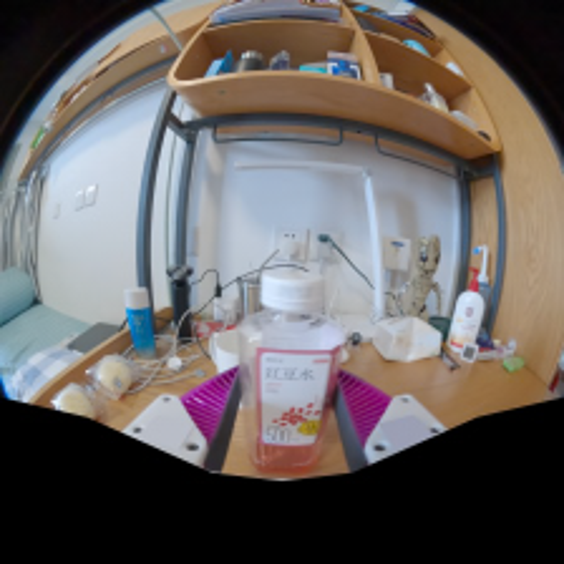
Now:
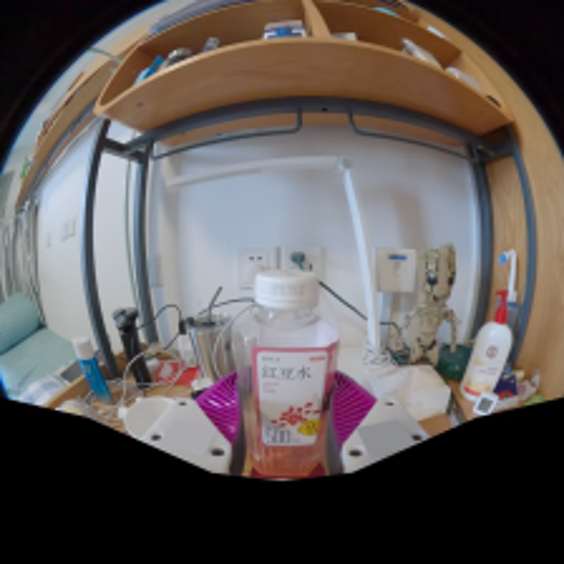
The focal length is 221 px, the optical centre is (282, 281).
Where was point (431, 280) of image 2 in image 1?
[423, 258]
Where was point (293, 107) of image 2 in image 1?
[336, 125]
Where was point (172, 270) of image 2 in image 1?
[211, 241]
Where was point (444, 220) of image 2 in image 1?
[432, 221]
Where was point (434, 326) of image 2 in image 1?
[424, 293]
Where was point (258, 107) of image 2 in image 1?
[311, 119]
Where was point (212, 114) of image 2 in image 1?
[274, 116]
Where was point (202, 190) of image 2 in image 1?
[247, 175]
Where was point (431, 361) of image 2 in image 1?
[423, 321]
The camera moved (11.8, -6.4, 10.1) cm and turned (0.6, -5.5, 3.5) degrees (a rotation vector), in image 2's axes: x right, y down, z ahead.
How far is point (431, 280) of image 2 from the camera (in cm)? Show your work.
Match in image 1: (423, 258)
Lens distortion: too large to triangulate
Estimated depth ≈ 27.6 cm
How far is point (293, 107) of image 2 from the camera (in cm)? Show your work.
Match in image 1: (336, 125)
Lens distortion: too large to triangulate
Estimated depth ≈ 27.0 cm
